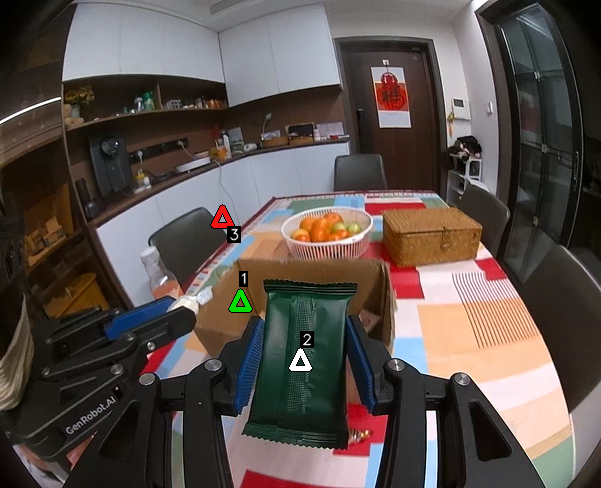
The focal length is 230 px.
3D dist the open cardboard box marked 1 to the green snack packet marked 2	28.5 cm.
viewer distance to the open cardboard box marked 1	37.2 cm.
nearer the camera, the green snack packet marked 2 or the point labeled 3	The green snack packet marked 2.
